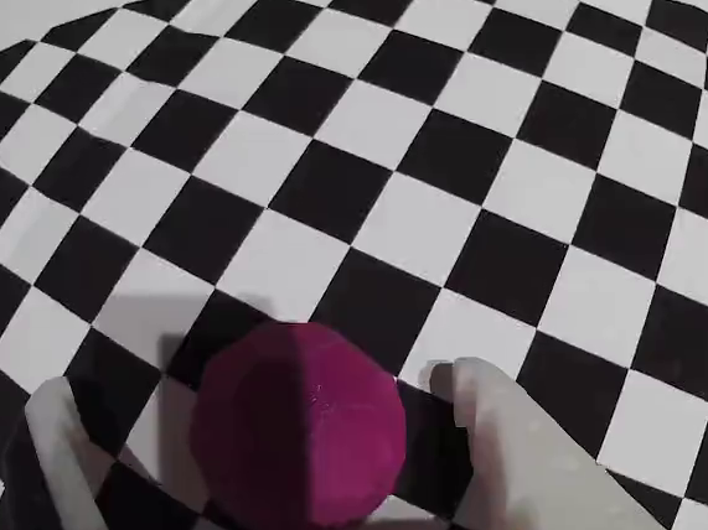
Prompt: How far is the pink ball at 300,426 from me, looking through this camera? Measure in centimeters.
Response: 9.1

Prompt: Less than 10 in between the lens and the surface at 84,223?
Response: yes

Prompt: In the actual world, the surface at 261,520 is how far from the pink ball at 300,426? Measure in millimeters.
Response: 17

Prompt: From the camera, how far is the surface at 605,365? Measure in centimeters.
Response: 12.2

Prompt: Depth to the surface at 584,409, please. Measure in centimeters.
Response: 11.8

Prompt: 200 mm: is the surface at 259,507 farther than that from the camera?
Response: no

